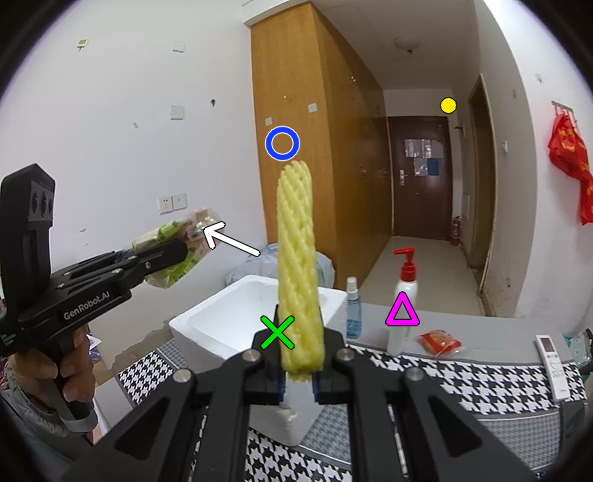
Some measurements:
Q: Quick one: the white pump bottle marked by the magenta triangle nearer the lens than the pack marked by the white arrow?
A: No.
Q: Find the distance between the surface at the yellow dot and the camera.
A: 242.4 centimetres.
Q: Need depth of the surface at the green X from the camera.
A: 9.5 centimetres.
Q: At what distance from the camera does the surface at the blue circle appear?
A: 146.4 centimetres.
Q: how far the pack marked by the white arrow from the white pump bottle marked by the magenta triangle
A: 31.1 centimetres.
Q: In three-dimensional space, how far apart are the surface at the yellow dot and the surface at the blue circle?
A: 310.7 centimetres.
